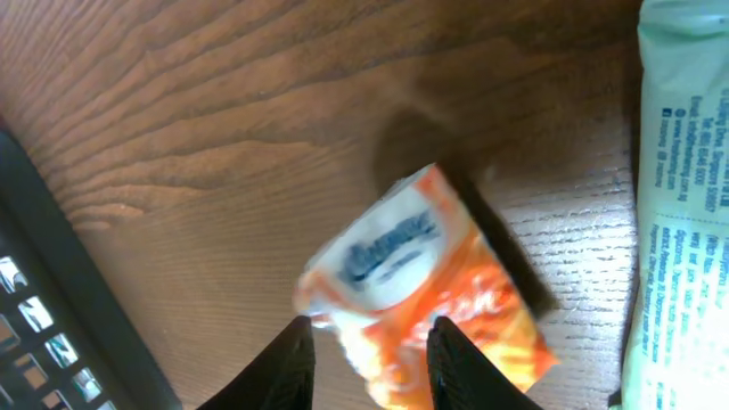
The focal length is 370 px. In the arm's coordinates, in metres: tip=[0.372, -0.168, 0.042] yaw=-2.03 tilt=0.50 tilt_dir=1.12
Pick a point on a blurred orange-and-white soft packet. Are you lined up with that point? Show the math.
Blurred orange-and-white soft packet: pixel (424, 286)
Where the gripper would land: (393, 297)
Offset right in the picture ~ 0.007 m
Offset up in the picture ~ 0.004 m
Picture right, in the arm's axes = (cos(yaw), sin(yaw)) = (cos(-2.03), sin(-2.03)) = (-0.443, -0.896)
Picture up, in the arm's axes = (-sin(yaw), cos(yaw)) = (0.896, -0.443)
Move = offset right * picture right + offset up * picture up = 0.007 * (-0.443, -0.896) + 0.004 * (0.896, -0.443) = (0.000, -0.008) m
New position = tip + move = (0.372, -0.168) + (0.000, -0.008) = (0.372, -0.176) m
Length of the move = sqrt(0.000**2 + (-0.008)**2) = 0.008 m
Lined up (within 0.02 m)? 0.008 < 0.02, so yes
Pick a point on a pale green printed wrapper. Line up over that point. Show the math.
Pale green printed wrapper: pixel (684, 205)
Where the gripper would land: (393, 297)
Offset right in the picture ~ 0.058 m
Offset up in the picture ~ 0.040 m
Picture right, in the arm's axes = (cos(yaw), sin(yaw)) = (cos(-2.03), sin(-2.03)) = (-0.443, -0.896)
Picture up, in the arm's axes = (-sin(yaw), cos(yaw)) = (0.896, -0.443)
Move = offset right * picture right + offset up * picture up = 0.058 * (-0.443, -0.896) + 0.040 * (0.896, -0.443) = (0.010, -0.070) m
New position = tip + move = (0.372, -0.168) + (0.010, -0.070) = (0.382, -0.238) m
Length of the move = sqrt(0.010**2 + (-0.070)**2) = 0.071 m
Lined up already (within 0.02 m)? 0.071 >= 0.02, so no
